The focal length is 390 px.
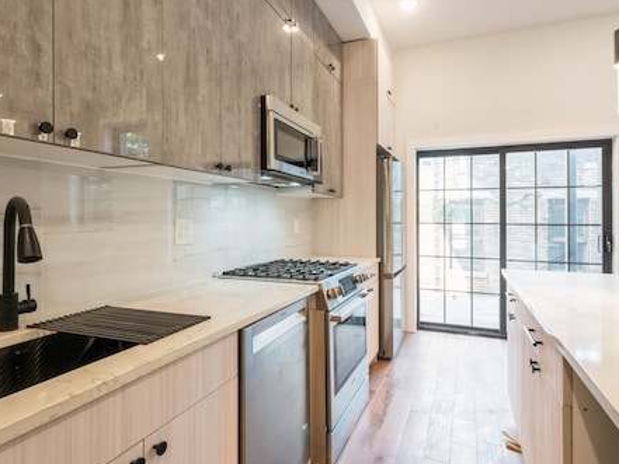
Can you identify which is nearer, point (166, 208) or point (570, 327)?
point (570, 327)

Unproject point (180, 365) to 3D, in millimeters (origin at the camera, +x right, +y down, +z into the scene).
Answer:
(-343, 354, 1037)

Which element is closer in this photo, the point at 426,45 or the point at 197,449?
the point at 197,449

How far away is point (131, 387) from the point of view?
0.88m

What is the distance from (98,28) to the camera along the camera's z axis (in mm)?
1079

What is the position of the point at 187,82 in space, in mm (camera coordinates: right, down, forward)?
(-452, -556, 1439)

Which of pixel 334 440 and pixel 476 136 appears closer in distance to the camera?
pixel 334 440

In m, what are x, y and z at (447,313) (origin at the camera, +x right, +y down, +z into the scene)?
(1.49, 0.88, 4.24)

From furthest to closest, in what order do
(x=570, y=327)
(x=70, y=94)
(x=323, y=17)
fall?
(x=323, y=17), (x=570, y=327), (x=70, y=94)

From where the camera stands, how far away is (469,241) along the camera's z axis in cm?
409

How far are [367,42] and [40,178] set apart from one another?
111 inches

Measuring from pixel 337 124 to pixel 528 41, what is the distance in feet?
7.04

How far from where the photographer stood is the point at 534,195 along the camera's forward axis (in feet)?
12.7

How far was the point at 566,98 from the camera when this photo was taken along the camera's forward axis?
3613 millimetres

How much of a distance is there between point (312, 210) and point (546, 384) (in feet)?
7.53

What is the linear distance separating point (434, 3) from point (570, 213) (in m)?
2.34

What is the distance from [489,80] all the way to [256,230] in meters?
2.90

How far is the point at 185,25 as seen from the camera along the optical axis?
1.43m

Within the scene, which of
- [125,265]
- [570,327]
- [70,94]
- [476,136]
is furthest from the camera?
[476,136]

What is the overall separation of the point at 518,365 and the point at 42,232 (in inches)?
87.5

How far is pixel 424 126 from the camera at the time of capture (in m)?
4.06

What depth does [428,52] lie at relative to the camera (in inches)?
158

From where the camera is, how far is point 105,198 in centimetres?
148
